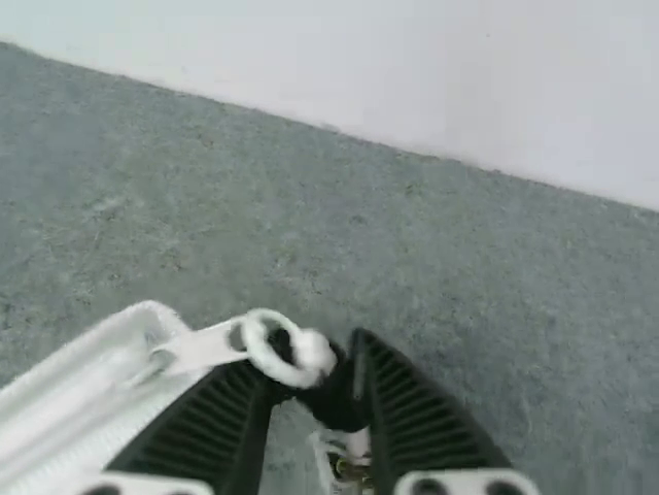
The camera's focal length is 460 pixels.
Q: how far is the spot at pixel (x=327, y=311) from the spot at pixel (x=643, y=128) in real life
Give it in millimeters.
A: Approx. 283 mm.
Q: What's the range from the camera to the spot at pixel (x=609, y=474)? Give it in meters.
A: Approx. 0.294 m.
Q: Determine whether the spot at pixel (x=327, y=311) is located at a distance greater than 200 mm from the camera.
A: Yes.
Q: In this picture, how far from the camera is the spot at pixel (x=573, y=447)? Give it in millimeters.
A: Approx. 300 mm.
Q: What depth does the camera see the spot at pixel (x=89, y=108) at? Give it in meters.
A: Approx. 0.381 m.
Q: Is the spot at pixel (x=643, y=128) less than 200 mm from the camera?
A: No.
